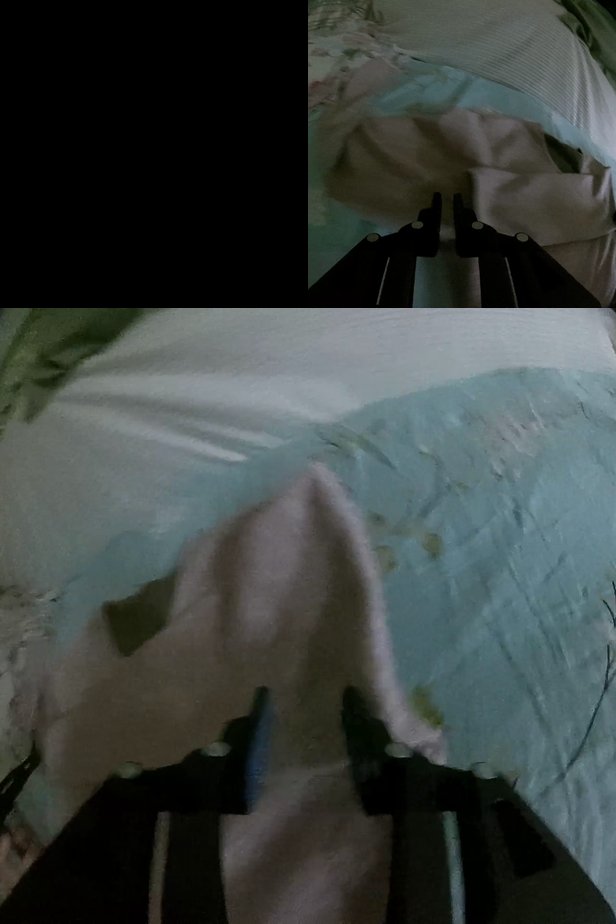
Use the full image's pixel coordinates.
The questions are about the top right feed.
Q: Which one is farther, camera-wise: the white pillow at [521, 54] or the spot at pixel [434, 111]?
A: white pillow at [521, 54]
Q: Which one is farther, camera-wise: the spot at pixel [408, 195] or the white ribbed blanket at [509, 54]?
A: white ribbed blanket at [509, 54]
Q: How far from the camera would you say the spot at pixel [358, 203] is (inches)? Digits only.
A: 4.8
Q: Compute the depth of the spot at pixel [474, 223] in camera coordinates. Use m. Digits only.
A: 0.081
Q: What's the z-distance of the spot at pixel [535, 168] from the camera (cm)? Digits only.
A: 21.7
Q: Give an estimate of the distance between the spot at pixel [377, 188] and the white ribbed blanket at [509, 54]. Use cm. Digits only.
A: 40.4
